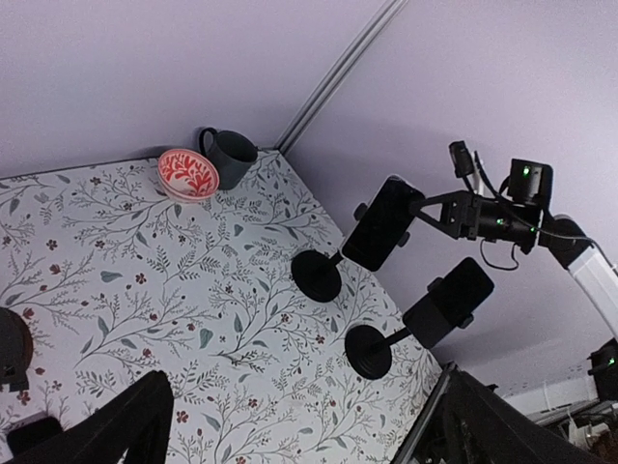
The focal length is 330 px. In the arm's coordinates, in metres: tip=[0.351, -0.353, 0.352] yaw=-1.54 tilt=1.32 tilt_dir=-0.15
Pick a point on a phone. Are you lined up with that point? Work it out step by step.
Phone: pixel (387, 217)
Where the gripper would land if lowered straight down: (136, 450)
Gap right in the picture ≈ 0.219 m
Gap up in the picture ≈ 0.325 m
Picture right, in the arm's axes = (cos(yaw), sin(yaw)) = (cos(-1.54), sin(-1.54)) = (0.031, -1.000)
Picture up, in the arm's axes = (-sin(yaw), cos(yaw)) = (1.000, 0.031)
Move = gap right · picture right + gap up · picture up = 0.219 · (0.031, -1.000) + 0.325 · (1.000, 0.031) = (0.332, -0.209) m
New position = tip + move = (0.351, -0.353) + (0.332, -0.209) = (0.683, -0.562) m
Distance to move = √(0.332² + (-0.209)²) = 0.392 m
Lined up (within 0.02 m)? 0.392 ≥ 0.02, so no
